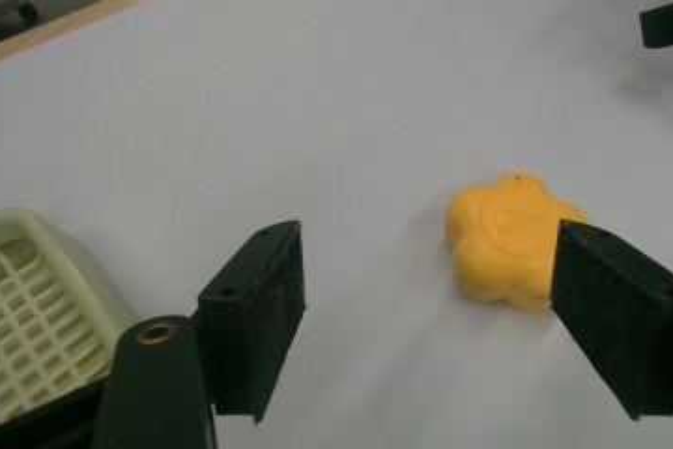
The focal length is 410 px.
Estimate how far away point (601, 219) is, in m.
0.218
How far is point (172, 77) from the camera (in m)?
0.289
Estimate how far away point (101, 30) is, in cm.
32.2
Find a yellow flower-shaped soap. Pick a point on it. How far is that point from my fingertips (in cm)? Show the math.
Where the fingertips would meet: pixel (419, 251), depth: about 11.4 cm
Yellow flower-shaped soap: pixel (505, 216), depth: about 17.8 cm
Forward = object depth - fingertip depth = 17.8 - 11.4 = 6.4 cm
Right of the fingertips: about 4.3 cm
Down from the fingertips: about -1.1 cm
Straight-line distance = sqrt(forward^2 + right^2 + down^2) = sqrt(6.4^2 + 4.3^2 + (-1.1)^2) = 7.8 cm
